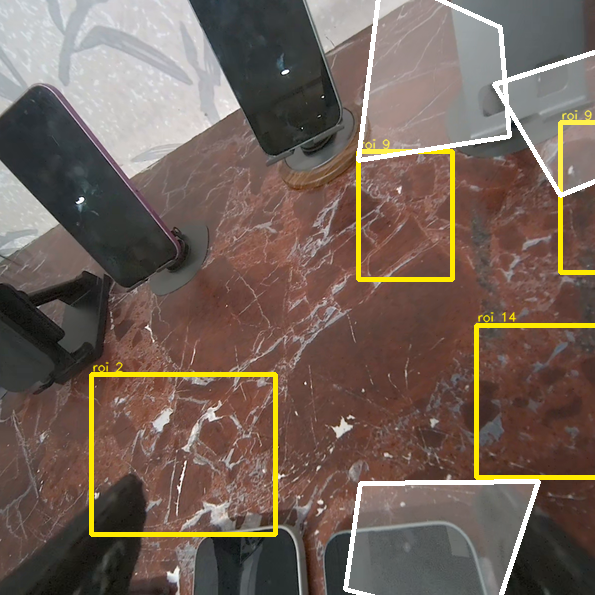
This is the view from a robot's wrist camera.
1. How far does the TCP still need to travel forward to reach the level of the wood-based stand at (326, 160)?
25.5cm.
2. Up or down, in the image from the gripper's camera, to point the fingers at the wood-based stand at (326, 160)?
Up.
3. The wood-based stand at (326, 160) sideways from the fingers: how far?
2.2cm right.
